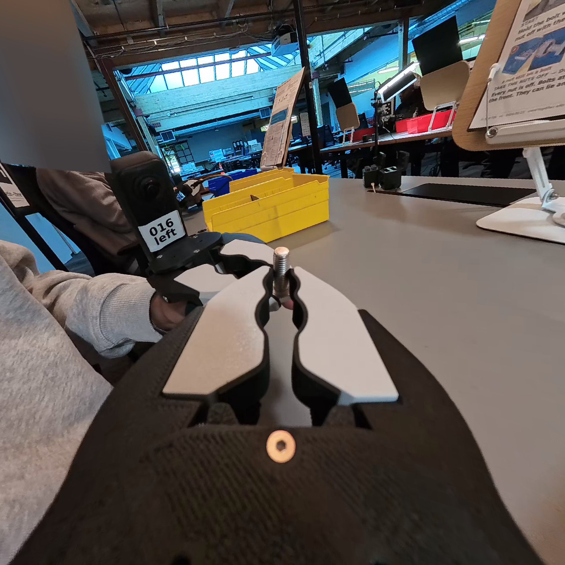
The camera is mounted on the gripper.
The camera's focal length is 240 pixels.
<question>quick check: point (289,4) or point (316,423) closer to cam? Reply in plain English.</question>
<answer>Looking at point (289,4) and point (316,423), the camera sits closer to point (316,423).</answer>
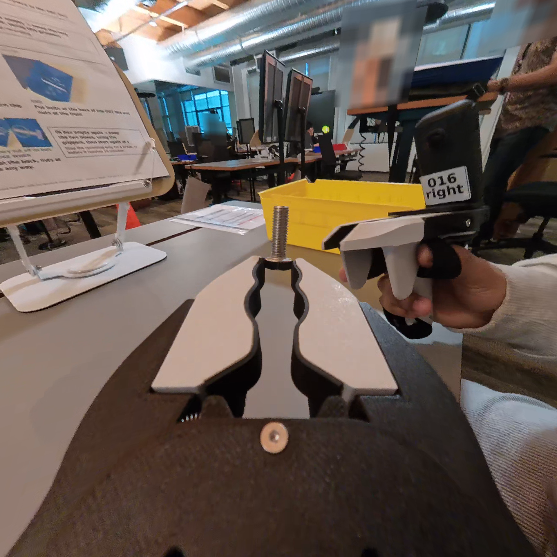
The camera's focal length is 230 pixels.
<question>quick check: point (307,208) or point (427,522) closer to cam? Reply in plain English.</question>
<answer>Looking at point (307,208) and point (427,522), the camera sits closer to point (427,522).</answer>
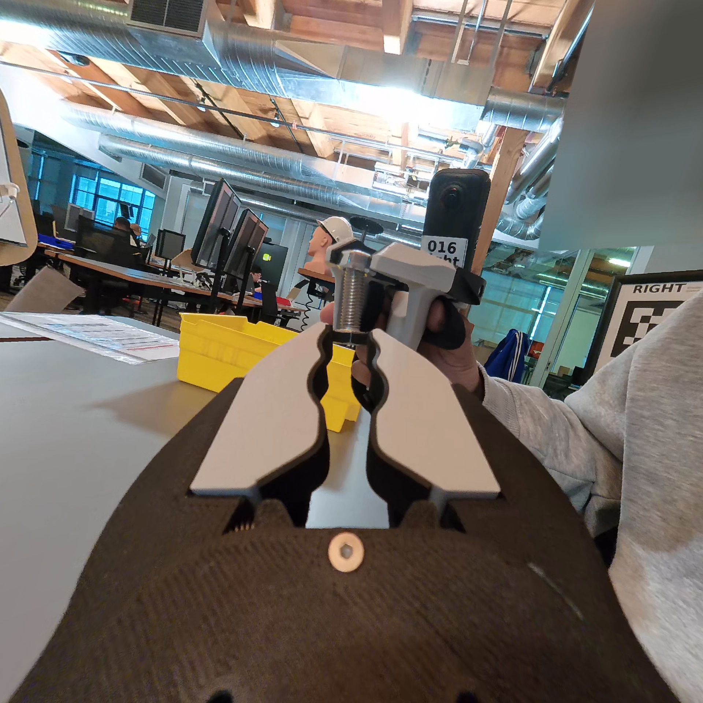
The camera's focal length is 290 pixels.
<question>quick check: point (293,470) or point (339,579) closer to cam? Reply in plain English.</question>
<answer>Looking at point (293,470) and point (339,579), the camera sits closer to point (339,579).</answer>
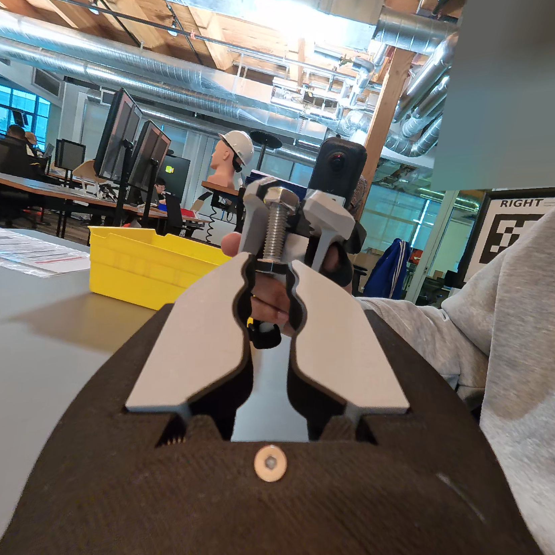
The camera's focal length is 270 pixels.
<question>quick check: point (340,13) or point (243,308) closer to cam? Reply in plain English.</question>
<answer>Looking at point (340,13) and point (243,308), the camera sits closer to point (243,308).</answer>
